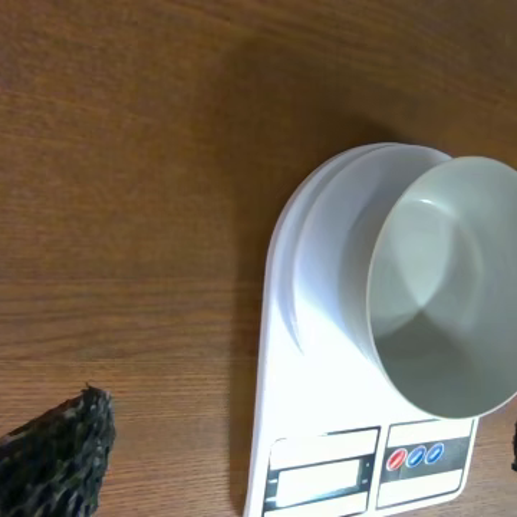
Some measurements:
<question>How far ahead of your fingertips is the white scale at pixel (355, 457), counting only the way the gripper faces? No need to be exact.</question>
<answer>12 centimetres</answer>
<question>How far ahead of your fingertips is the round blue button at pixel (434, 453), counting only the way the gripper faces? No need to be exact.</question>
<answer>14 centimetres</answer>
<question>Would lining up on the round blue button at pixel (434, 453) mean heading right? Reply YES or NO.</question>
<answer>YES</answer>
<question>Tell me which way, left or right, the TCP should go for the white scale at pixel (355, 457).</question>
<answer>Right</answer>
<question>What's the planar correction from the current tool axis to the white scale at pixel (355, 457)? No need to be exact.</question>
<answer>Right by 2 centimetres, down by 15 centimetres</answer>
